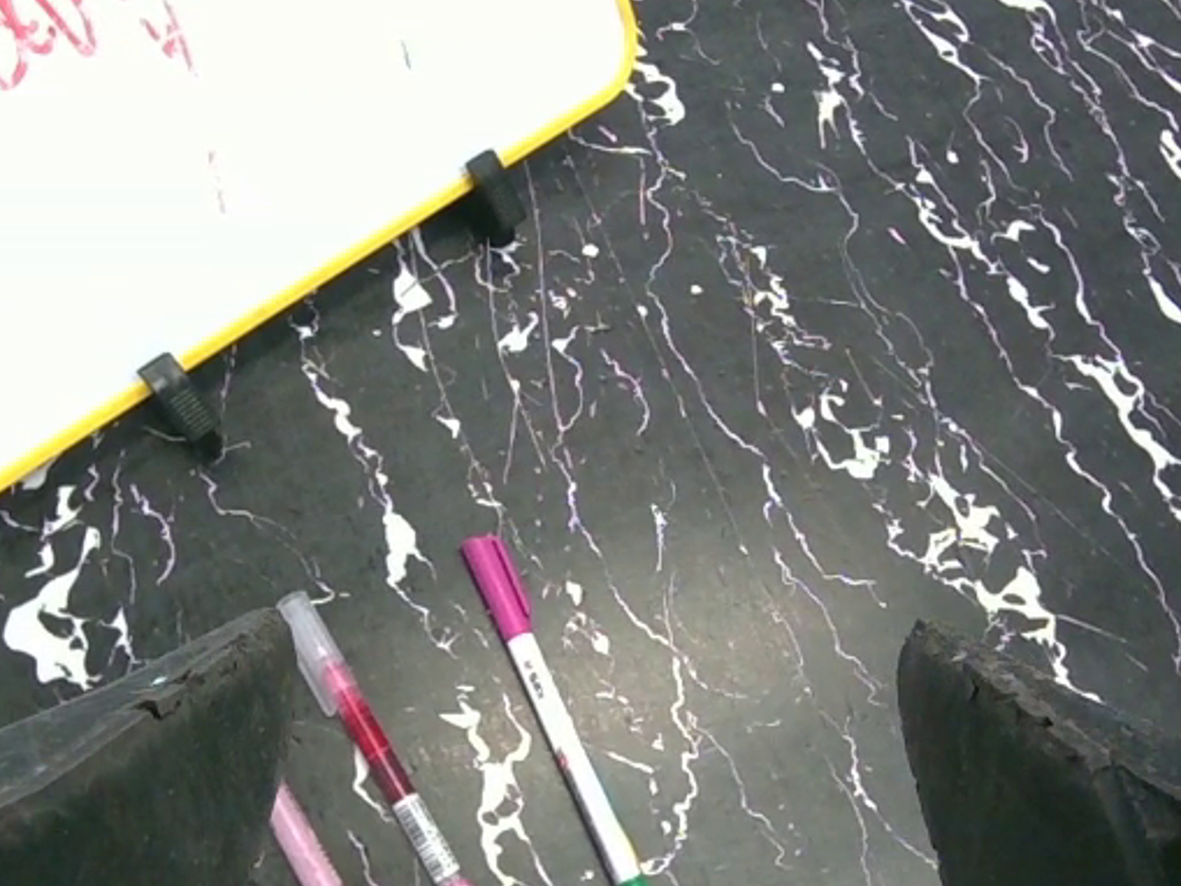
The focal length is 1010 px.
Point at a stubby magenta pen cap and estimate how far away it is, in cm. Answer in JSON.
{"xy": [488, 562], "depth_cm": 36.9}
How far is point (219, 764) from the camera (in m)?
0.118
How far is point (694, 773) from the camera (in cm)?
36.3
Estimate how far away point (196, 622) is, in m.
0.357
